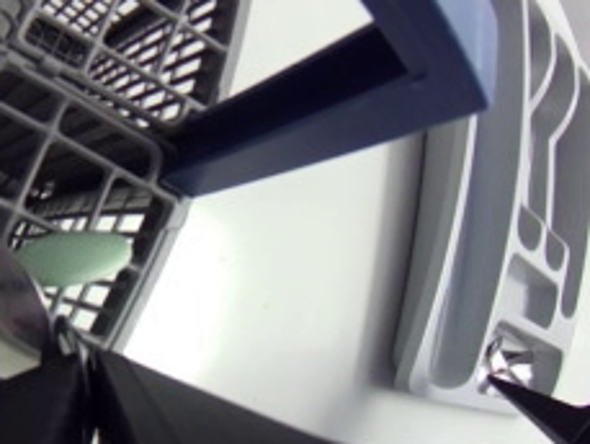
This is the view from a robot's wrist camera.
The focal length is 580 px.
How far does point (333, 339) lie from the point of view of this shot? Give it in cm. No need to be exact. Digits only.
36
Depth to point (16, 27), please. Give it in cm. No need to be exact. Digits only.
11
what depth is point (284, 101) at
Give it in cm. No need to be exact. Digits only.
11
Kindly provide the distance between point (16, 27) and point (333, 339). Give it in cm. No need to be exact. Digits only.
28
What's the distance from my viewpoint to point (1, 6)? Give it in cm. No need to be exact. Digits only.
11
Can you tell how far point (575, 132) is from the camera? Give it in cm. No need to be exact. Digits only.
60
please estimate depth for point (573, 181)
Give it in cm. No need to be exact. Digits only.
59
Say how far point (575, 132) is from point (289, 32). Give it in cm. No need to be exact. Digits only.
41
